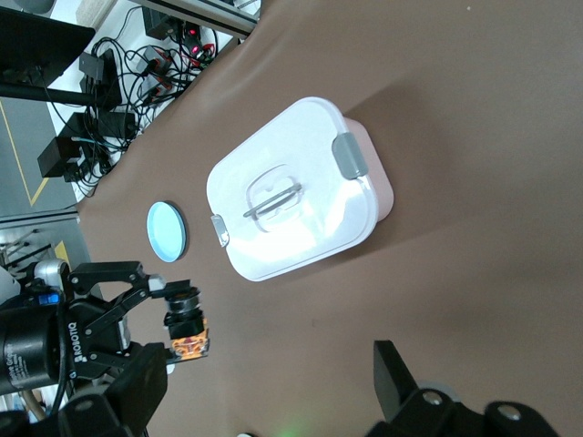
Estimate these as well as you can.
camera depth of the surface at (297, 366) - 82.7 cm
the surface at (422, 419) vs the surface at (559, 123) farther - the surface at (559, 123)
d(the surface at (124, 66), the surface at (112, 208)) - 49.2 cm
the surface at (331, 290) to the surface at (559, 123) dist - 47.6 cm
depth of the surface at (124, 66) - 109.7 cm
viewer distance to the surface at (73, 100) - 112.1 cm
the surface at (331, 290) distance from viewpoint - 73.5 cm
